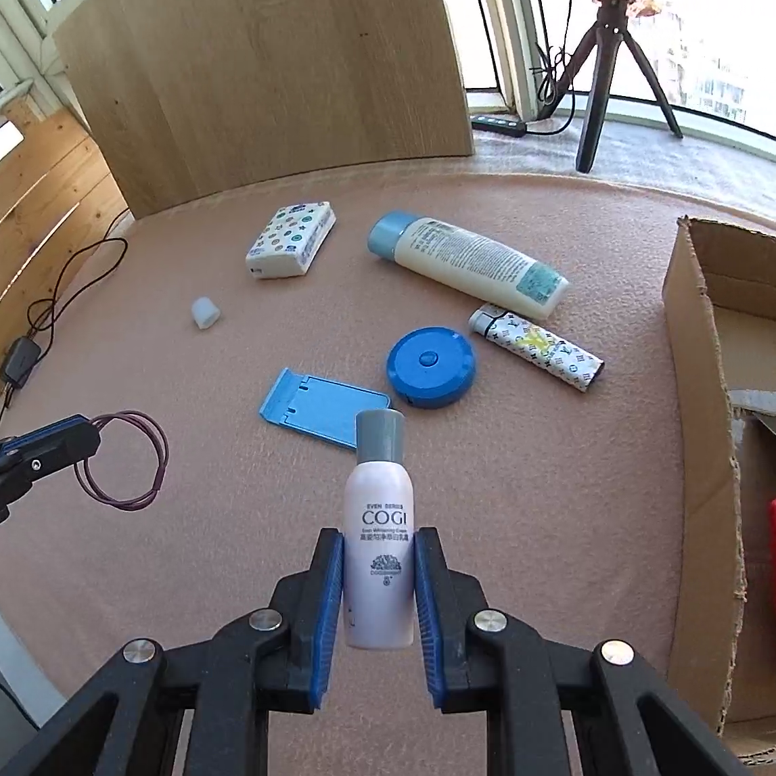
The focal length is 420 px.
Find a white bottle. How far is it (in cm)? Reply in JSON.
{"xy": [380, 487], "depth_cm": 11.8}
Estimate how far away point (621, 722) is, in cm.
4.7
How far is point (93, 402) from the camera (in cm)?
33.9
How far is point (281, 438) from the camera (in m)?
0.250
